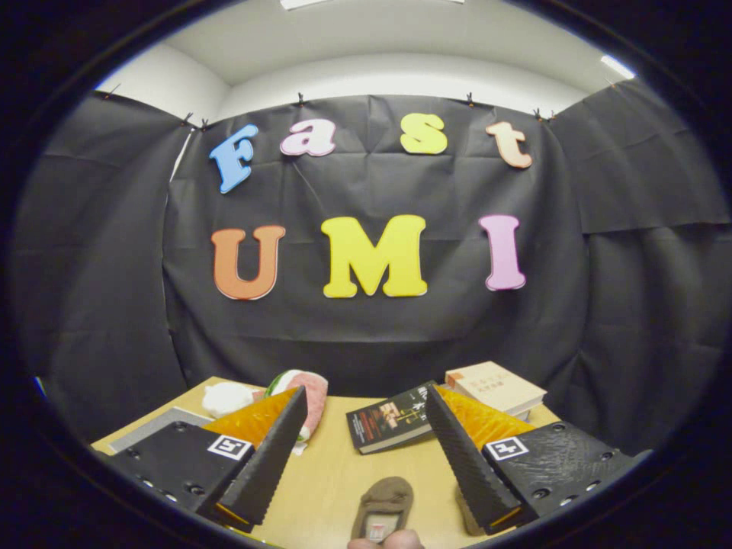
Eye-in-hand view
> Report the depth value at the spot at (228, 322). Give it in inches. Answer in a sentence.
The depth of the spot at (228, 322) is 33.2 in.
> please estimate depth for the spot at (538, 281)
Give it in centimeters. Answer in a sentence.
The spot at (538, 281) lies at roughly 76.5 cm from the camera.
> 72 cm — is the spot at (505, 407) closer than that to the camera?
yes
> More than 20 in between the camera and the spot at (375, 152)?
yes
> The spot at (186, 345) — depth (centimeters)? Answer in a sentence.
The camera sees the spot at (186, 345) at a depth of 84.4 cm.
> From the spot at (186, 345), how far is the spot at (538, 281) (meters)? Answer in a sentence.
The spot at (186, 345) and the spot at (538, 281) are 1.514 m apart.
